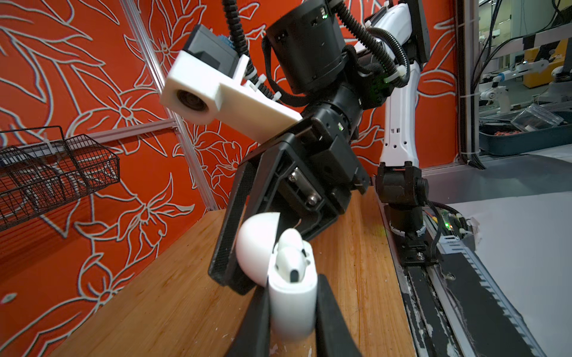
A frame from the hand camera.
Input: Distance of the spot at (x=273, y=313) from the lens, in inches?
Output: 3 in
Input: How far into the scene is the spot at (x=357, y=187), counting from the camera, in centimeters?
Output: 14 cm
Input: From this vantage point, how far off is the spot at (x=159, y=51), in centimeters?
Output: 79 cm
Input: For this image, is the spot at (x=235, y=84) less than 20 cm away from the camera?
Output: Yep
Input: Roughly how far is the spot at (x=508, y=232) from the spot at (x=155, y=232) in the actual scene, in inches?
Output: 38 in
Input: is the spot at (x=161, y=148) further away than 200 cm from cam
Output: Nope
